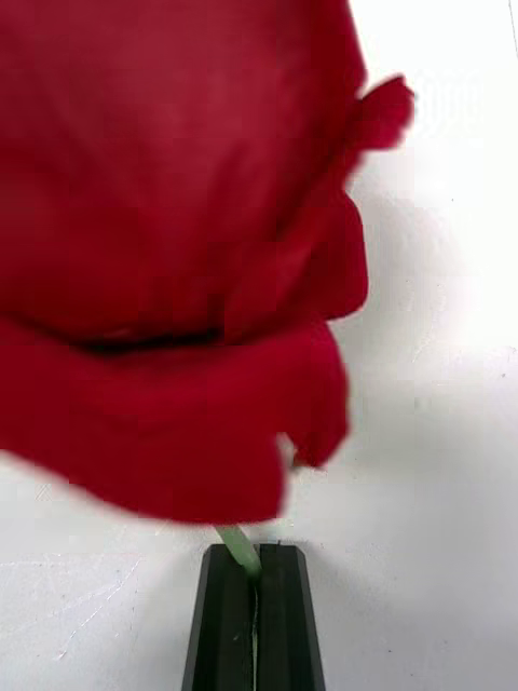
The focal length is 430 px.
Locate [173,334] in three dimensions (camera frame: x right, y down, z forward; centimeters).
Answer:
(-1.9, -0.3, 9.6)

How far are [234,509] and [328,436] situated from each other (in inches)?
1.09

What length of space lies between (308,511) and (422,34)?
0.380 feet

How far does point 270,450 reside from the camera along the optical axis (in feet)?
0.321

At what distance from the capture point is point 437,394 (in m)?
0.102

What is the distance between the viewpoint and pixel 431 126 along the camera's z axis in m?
0.097

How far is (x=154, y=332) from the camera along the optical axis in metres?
0.095

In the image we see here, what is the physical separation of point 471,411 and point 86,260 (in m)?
0.095

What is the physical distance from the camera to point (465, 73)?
96 millimetres

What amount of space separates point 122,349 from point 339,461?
0.192ft

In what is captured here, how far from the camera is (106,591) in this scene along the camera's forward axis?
10.7 centimetres

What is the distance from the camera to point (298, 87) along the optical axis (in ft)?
0.300

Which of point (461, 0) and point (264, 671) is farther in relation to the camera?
point (461, 0)

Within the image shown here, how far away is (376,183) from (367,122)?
13 mm

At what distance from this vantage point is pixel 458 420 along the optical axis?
102 mm

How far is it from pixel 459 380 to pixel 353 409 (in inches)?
1.04

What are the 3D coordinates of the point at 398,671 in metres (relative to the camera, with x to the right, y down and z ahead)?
(0.036, 0.083, 0.107)

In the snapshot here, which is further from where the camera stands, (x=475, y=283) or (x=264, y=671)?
(x=475, y=283)

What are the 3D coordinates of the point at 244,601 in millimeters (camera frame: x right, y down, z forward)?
(-3, 54, 88)

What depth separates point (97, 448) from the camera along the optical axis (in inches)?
3.68
